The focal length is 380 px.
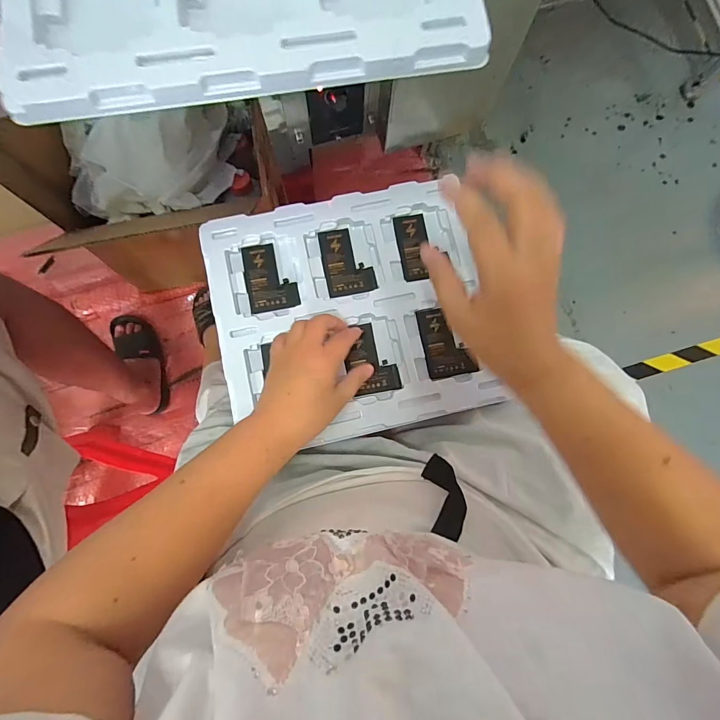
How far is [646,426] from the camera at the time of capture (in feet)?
0.83

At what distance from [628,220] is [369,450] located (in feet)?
3.62

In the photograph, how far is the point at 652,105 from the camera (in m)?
1.12

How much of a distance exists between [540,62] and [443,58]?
1.19 meters

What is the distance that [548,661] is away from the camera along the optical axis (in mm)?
164

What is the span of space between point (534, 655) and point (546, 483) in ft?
0.84

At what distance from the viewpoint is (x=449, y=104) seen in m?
0.42

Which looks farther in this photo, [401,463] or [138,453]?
[138,453]

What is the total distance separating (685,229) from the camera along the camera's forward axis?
3.483 feet

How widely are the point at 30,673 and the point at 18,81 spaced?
1.117 feet

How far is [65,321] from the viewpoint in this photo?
0.69 metres

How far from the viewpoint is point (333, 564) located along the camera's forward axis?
0.21 metres

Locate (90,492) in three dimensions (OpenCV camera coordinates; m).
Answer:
(-0.666, 0.327, 0.945)

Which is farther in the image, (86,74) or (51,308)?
(51,308)

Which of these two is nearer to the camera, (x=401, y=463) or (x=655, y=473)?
(x=655, y=473)

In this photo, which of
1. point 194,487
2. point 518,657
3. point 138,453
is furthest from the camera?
point 138,453

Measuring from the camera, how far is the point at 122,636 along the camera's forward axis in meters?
0.22

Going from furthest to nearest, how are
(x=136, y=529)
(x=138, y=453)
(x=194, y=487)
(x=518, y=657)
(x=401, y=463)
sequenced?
(x=138, y=453)
(x=401, y=463)
(x=194, y=487)
(x=136, y=529)
(x=518, y=657)

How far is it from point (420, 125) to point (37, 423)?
23.54 inches

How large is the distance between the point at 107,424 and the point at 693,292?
5.260 ft

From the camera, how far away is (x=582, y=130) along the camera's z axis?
3.663ft

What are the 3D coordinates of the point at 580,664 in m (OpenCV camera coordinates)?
(0.093, 0.129, 0.161)

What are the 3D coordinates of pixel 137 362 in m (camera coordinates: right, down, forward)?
(-0.520, 0.006, 0.892)
